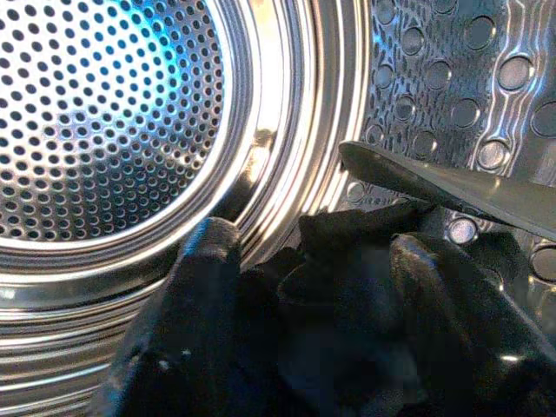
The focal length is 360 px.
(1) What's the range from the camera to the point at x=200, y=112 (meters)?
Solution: 0.399 meters
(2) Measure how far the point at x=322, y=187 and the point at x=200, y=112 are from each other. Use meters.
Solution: 0.164 meters
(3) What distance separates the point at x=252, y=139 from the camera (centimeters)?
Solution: 42.6 centimeters
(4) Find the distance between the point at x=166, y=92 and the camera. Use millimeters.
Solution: 370 millimeters
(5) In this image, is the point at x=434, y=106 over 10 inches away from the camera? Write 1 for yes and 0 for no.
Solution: 1
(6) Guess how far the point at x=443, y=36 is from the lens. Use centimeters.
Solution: 31.9 centimeters
